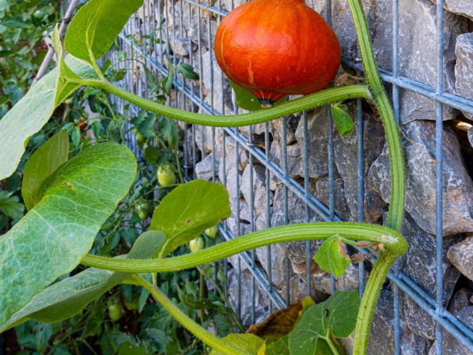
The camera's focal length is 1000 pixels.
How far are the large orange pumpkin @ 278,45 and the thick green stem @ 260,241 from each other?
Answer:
0.24 metres.
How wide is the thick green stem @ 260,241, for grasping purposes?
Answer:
0.02 metres.
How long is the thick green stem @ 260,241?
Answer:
0.39 metres.
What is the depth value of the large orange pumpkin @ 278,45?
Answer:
1.22 metres.
